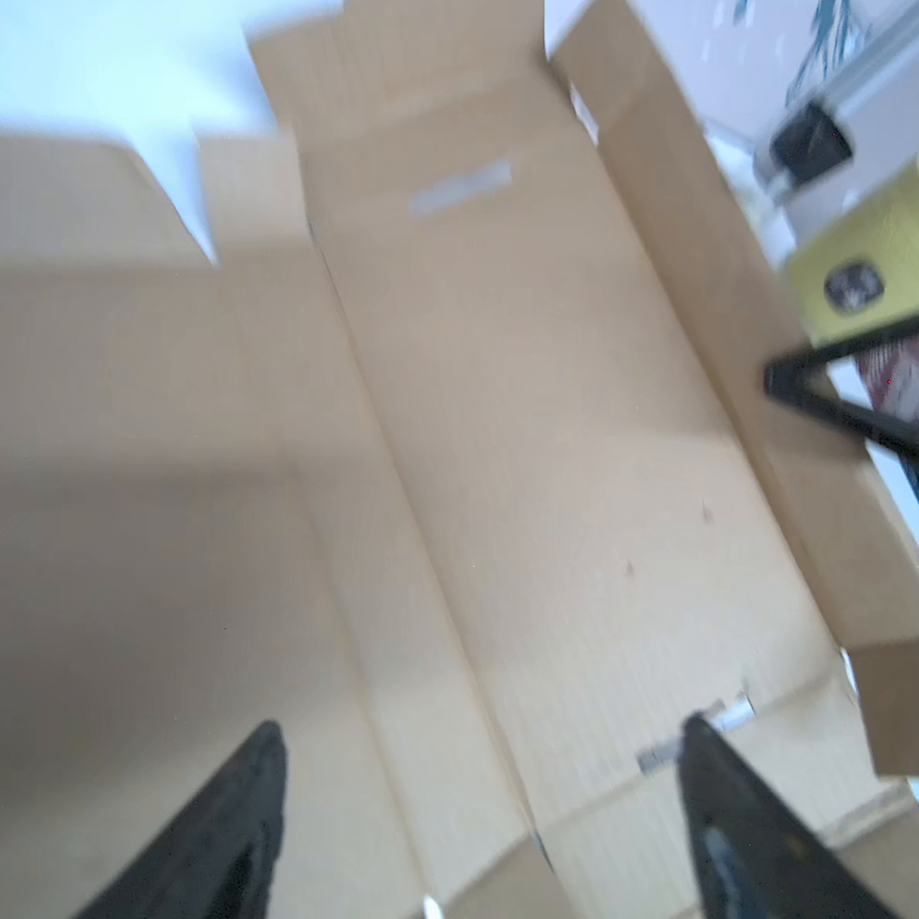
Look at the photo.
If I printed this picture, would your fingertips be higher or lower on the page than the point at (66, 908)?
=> higher
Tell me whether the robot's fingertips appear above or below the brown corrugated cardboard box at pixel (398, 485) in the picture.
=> below
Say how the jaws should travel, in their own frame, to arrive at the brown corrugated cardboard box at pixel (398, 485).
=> left 37mm; down 43mm; forward 158mm
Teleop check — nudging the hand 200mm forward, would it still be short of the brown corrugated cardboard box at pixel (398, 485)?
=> no
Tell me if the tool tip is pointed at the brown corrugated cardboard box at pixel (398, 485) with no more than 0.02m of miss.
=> no
